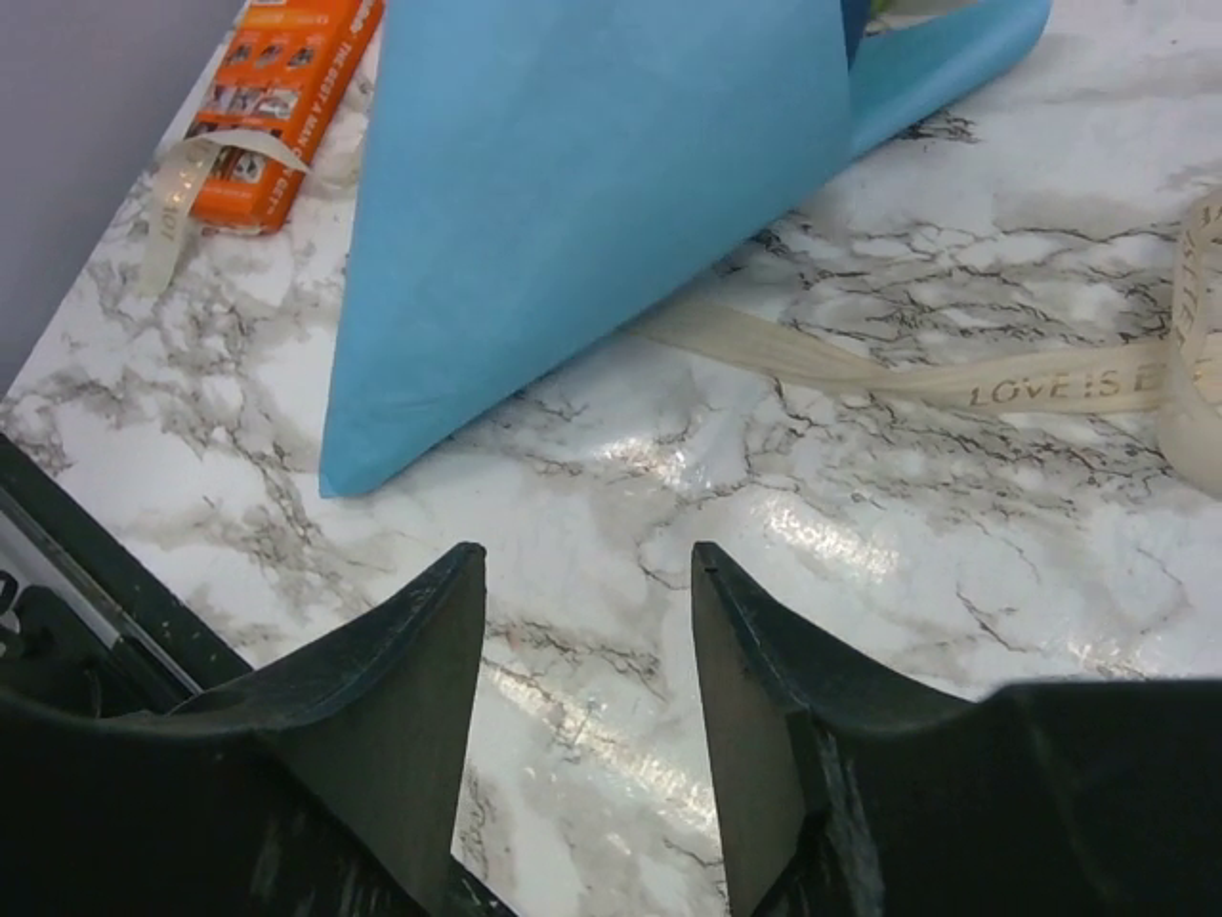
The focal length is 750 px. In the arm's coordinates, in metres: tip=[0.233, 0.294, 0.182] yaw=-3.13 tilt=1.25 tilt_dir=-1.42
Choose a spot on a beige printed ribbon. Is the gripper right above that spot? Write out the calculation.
Beige printed ribbon: pixel (1169, 377)
Going straight down, the gripper lands at: (763, 646)
Error right in the image ≈ 0.152 m
Error up in the image ≈ 0.083 m
Image right, in the arm's axes = (cos(yaw), sin(yaw)) = (cos(-3.13), sin(-3.13)) = (-1.000, -0.012)
Image up, in the arm's axes = (-sin(yaw), cos(yaw)) = (0.012, -1.000)
Move = error right · image right + error up · image up = 0.152 · (-1.000, -0.012) + 0.083 · (0.012, -1.000) = (-0.151, -0.085) m
Goal = tip + move = (0.233, 0.294) + (-0.151, -0.085) = (0.082, 0.209) m
Distance to move = √((-0.151)² + (-0.085)²) = 0.173 m
Lined up (within 0.02 m)? 0.173 ≥ 0.02, so no
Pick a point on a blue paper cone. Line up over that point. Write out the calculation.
Blue paper cone: pixel (569, 153)
Going straight down, the gripper lands at: (763, 646)
Error right in the image ≈ -0.033 m
Error up in the image ≈ 0.161 m
Image right, in the arm's axes = (cos(yaw), sin(yaw)) = (cos(-3.13), sin(-3.13)) = (-1.000, -0.012)
Image up, in the arm's axes = (-sin(yaw), cos(yaw)) = (0.012, -1.000)
Move = error right · image right + error up · image up = -0.033 · (-1.000, -0.012) + 0.161 · (0.012, -1.000) = (0.035, -0.161) m
Goal = tip + move = (0.233, 0.294) + (0.035, -0.161) = (0.268, 0.133) m
Distance to move = √(0.035² + (-0.161)²) = 0.165 m
Lined up before the move (within 0.02 m)? 0.165 ≥ 0.02, so no
